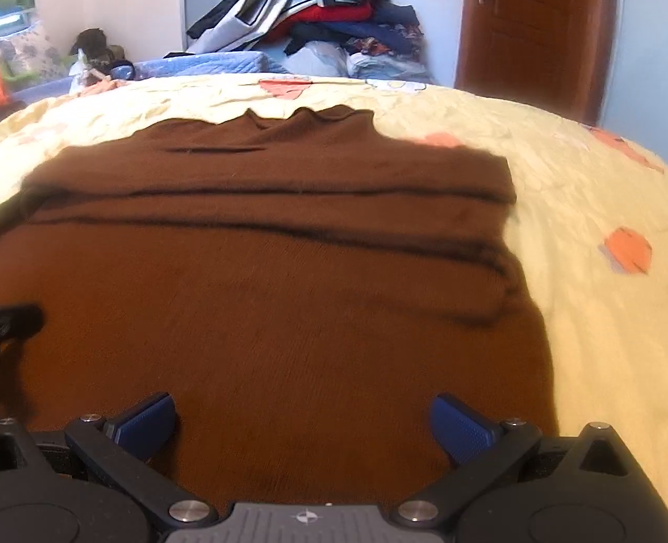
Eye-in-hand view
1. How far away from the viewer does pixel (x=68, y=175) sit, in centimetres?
26.4
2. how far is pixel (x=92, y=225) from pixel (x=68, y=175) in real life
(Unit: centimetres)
6.9
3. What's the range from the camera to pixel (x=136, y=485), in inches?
2.2
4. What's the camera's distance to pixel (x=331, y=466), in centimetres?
12.4
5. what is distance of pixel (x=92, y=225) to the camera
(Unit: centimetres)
24.3
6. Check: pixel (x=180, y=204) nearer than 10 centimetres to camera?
No.
